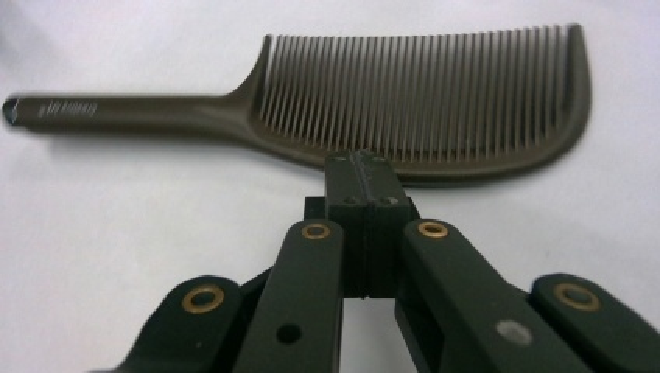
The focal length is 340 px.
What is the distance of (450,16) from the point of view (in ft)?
0.391

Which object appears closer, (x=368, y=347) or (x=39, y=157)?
(x=368, y=347)

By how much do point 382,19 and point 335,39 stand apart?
0.062ft

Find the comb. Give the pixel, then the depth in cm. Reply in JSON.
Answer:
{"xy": [405, 117], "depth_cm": 10.6}

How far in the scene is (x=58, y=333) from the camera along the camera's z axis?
0.428 ft

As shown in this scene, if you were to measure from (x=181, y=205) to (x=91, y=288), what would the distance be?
0.049 metres

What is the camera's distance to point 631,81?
0.097 m

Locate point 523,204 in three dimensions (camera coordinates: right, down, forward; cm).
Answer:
(5.6, 0.5, 9.7)

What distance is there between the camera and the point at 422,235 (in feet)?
0.205

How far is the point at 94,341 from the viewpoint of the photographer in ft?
0.410

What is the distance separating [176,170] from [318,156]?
0.206ft

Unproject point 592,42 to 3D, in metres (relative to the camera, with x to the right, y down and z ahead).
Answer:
(0.081, -0.044, 0.103)

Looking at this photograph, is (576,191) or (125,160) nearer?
(576,191)

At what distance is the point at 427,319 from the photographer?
6.2cm

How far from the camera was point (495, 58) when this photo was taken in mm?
109

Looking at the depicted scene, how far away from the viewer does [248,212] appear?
0.121 metres

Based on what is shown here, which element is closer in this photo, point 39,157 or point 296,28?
point 296,28
